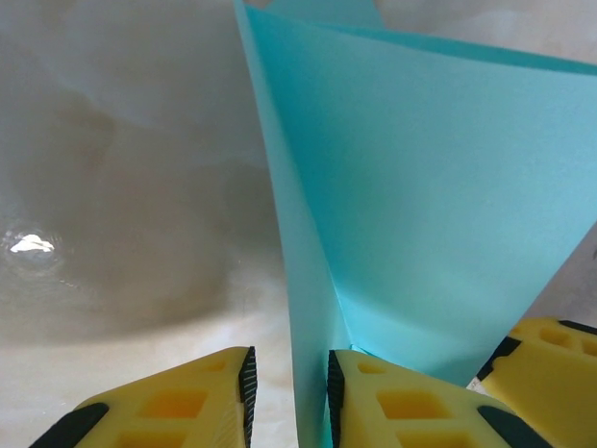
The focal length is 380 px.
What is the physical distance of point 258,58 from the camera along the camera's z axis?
0.08 metres

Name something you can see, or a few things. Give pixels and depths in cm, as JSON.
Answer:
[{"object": "paper plane", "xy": [440, 207], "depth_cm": 11.4}]

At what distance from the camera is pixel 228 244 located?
3.69 inches

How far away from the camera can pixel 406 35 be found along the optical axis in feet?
0.28

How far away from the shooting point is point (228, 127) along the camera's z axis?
8.1 cm

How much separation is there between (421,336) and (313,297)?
0.175 feet

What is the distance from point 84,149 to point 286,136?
4.3 centimetres

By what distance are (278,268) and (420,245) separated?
47 mm

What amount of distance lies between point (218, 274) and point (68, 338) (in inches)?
1.54

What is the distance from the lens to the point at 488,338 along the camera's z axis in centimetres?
14.9

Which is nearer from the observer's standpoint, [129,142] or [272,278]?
[129,142]

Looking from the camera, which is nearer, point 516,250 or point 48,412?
point 48,412

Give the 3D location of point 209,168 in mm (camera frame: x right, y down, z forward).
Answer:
(-20, -12, 83)

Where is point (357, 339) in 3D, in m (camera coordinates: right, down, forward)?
(0.020, 0.039, 0.128)

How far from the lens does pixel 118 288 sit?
0.09m

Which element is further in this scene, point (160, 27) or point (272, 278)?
point (272, 278)

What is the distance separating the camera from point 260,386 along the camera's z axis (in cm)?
12.2

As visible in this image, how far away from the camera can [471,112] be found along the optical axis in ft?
0.33
